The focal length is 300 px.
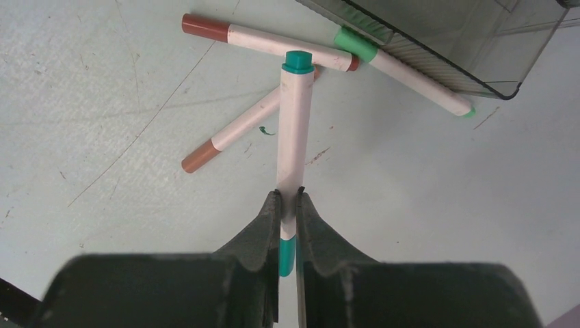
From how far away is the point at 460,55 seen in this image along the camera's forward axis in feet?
0.714

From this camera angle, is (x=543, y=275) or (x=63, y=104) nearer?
(x=63, y=104)

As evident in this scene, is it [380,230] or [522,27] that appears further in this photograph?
[380,230]

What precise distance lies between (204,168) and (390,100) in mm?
154

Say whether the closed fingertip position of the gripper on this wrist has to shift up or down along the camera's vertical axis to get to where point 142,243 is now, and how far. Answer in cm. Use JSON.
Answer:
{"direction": "down", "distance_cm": 5.1}

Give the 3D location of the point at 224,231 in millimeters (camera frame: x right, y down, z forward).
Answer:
(-58, 58, 251)

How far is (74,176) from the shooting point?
0.227m

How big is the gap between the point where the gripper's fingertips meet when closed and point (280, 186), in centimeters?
1.8

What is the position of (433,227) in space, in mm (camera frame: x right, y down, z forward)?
(127, 57, 265)

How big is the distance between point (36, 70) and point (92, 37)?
47mm

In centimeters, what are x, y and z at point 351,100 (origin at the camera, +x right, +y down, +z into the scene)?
(4.5, -4.9, 22.5)

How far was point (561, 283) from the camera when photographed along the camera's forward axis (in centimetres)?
29.7

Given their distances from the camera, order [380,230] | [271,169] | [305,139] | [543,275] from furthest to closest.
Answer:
[543,275] → [380,230] → [271,169] → [305,139]

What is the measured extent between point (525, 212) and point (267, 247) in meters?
0.290

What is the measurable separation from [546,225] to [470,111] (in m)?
0.150

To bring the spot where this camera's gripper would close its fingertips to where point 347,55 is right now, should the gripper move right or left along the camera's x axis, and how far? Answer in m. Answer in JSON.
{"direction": "right", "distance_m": 0.040}

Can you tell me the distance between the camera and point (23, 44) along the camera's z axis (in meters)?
0.197

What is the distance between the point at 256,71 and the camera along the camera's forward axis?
0.213m

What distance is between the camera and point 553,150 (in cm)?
25.0

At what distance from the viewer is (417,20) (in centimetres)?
20.8

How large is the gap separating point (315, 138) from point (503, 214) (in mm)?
190

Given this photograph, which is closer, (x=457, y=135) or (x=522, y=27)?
(x=522, y=27)

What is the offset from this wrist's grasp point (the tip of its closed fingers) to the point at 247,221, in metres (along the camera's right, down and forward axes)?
(-0.036, 0.031, 0.100)

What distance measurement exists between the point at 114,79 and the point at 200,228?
13.1 centimetres

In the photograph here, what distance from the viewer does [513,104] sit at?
0.235 m

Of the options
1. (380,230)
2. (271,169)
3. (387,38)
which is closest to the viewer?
(387,38)

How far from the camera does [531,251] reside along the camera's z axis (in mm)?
282
